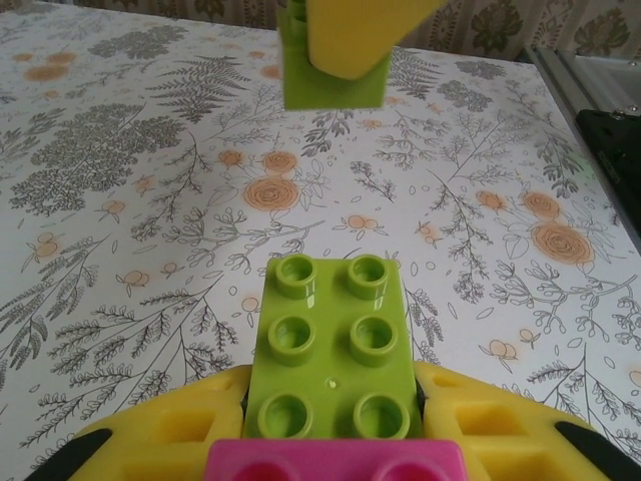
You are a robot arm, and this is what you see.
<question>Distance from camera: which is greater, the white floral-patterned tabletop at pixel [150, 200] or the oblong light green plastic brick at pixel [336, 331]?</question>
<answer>white floral-patterned tabletop</answer>
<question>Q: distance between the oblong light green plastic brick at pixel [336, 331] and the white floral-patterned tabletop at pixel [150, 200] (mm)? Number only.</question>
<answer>225</answer>
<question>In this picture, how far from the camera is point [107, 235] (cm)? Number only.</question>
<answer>24.1</answer>
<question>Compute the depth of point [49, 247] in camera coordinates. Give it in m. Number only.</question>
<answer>0.231</answer>
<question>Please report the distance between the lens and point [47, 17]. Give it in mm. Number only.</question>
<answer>511</answer>
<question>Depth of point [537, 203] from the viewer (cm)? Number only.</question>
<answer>29.2</answer>
